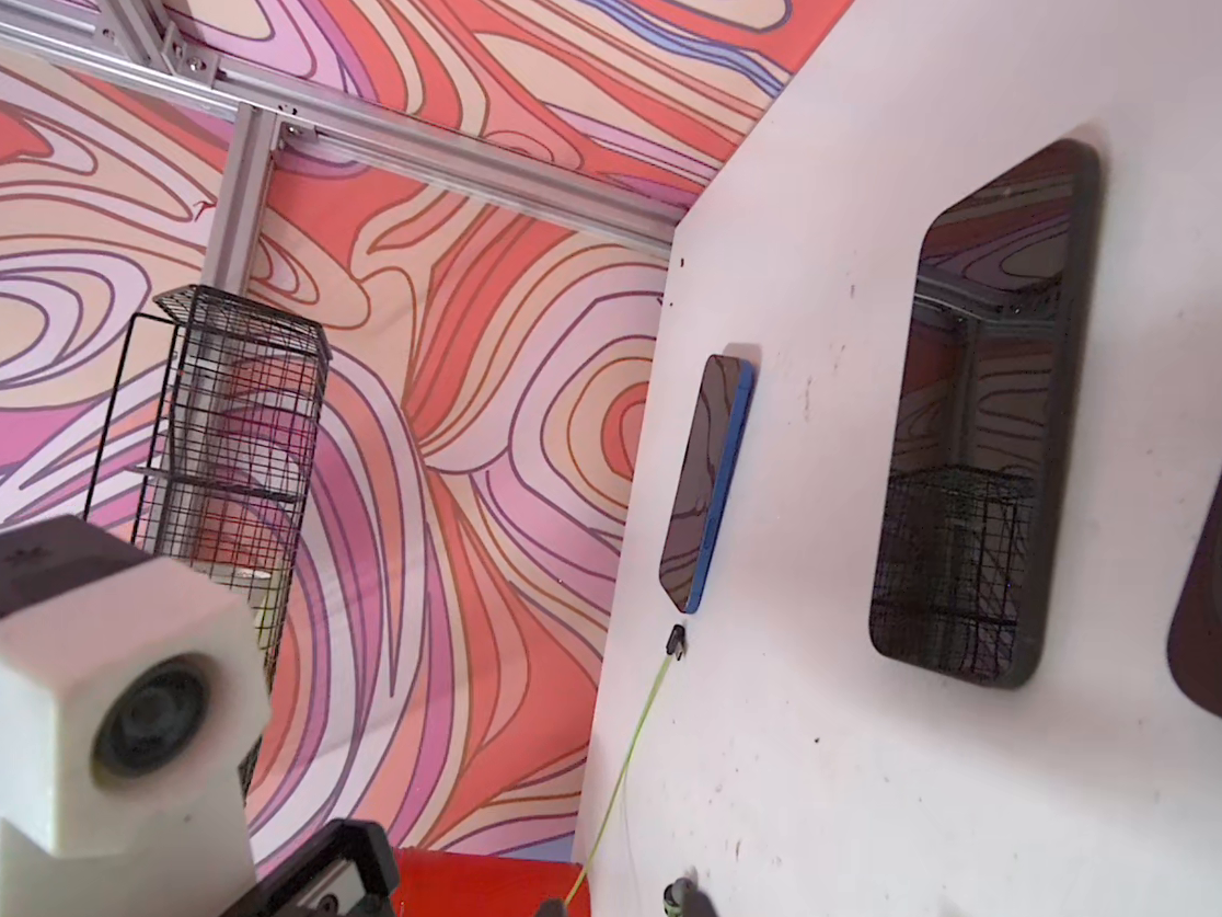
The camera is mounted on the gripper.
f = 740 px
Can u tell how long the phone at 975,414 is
15.3 cm
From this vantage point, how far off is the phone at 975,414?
23.5 cm
